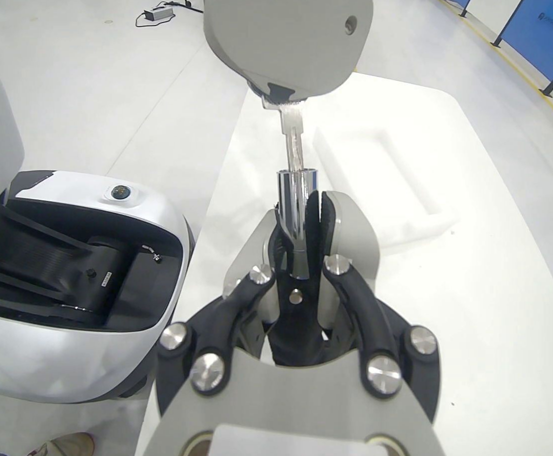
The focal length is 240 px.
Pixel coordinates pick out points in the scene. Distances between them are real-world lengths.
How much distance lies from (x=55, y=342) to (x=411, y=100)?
3.450 feet

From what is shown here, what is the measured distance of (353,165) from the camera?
1.406 feet

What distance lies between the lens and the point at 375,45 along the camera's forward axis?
237.4 cm

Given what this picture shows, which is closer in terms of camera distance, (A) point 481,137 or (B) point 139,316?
(B) point 139,316

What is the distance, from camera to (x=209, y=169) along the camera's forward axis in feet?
4.147

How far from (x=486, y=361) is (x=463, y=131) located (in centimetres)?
54.4

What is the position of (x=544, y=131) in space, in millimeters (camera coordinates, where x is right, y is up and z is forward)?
(2582, 918, 1938)

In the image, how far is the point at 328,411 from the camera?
0.178 feet

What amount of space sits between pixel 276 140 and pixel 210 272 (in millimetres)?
287

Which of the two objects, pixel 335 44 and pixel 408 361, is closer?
pixel 408 361

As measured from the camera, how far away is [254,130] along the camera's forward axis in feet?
1.551

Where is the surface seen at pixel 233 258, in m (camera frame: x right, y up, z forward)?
(-0.055, -0.041, 0.334)

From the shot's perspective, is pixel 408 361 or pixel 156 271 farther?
pixel 156 271

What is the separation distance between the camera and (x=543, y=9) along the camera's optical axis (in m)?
2.294

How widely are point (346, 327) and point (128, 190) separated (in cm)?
79.0

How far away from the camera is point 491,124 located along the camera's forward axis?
185.9 centimetres

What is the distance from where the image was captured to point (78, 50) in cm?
170.4
